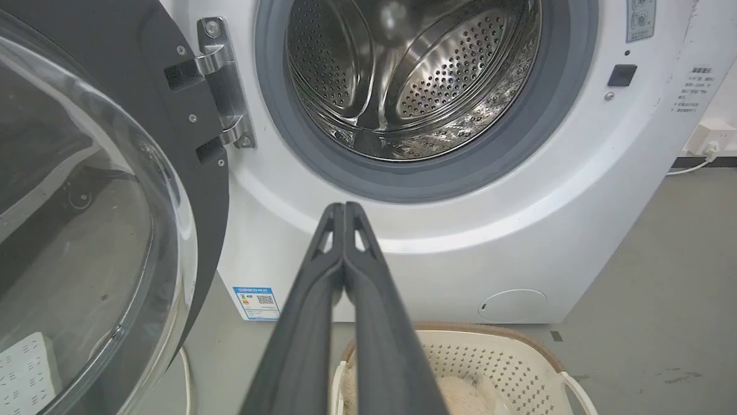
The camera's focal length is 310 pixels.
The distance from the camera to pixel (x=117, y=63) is 19.8 cm.
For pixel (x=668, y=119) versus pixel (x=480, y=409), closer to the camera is pixel (x=668, y=119).
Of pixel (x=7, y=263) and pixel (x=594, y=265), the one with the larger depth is pixel (x=594, y=265).
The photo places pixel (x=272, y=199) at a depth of 41.2 cm.
